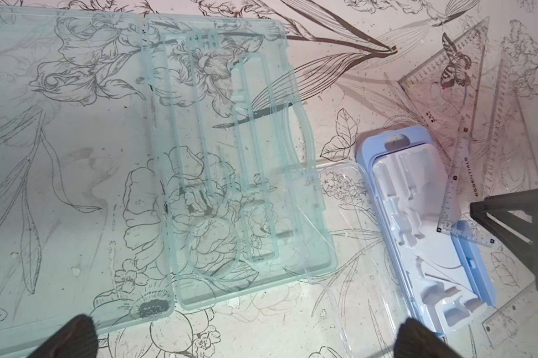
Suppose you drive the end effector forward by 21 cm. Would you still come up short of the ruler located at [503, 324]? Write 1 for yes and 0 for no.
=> 0
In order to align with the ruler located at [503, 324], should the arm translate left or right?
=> Right
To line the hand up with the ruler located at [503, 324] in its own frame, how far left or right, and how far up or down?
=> Right: 28.3 cm, down: 21.5 cm
